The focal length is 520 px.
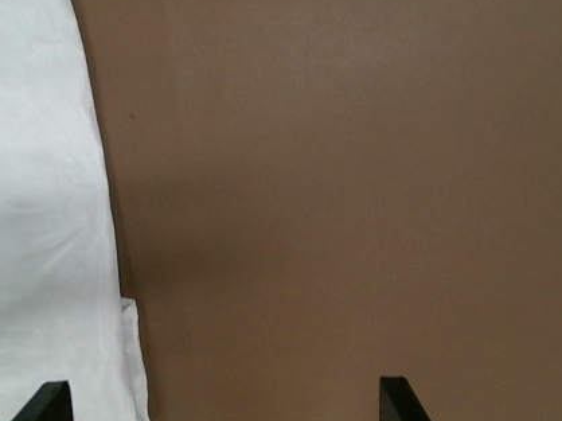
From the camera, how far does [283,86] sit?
601mm

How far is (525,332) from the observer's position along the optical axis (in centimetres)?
67.3

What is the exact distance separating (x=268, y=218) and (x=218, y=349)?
18.3cm

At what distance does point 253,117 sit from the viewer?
0.607m

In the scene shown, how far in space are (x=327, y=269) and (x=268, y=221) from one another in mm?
95

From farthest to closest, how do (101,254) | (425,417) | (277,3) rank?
(101,254)
(277,3)
(425,417)

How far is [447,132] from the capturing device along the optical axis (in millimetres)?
617

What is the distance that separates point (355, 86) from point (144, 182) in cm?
27.4

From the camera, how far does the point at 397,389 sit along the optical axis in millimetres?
141

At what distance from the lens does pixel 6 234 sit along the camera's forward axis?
0.616 metres

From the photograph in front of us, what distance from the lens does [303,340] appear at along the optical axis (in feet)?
2.191

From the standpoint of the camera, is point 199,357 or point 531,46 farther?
point 199,357

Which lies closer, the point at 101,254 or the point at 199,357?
the point at 101,254

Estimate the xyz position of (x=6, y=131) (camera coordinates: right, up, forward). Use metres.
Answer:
(-0.323, 0.093, 0.593)

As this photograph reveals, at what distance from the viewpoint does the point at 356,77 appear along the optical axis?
0.601 meters

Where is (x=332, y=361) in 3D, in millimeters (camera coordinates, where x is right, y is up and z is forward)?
(66, -193, 675)

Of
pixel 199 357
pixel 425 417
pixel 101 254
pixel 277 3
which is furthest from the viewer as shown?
pixel 199 357

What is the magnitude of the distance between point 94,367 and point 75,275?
4.74 inches

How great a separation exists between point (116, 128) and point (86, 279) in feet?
0.612

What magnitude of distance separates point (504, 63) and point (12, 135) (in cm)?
57.9

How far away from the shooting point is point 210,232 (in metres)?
0.634

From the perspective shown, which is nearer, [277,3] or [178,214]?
[277,3]

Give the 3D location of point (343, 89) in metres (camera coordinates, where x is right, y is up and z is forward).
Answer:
(0.072, 0.140, 0.604)
